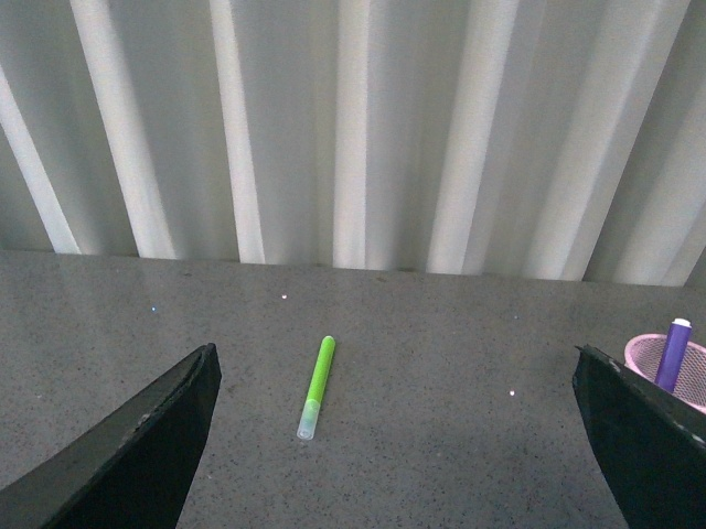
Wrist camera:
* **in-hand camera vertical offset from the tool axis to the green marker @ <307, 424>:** Down by 26.4 centimetres
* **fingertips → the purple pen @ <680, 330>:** 41.7 centimetres
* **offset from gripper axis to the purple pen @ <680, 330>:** Right by 29.1 centimetres and down by 17.7 centimetres
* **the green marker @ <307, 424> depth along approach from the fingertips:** 20.9 centimetres
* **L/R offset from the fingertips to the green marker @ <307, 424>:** Left by 5.2 centimetres
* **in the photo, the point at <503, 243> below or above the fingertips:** Above
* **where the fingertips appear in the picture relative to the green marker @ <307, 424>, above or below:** Above
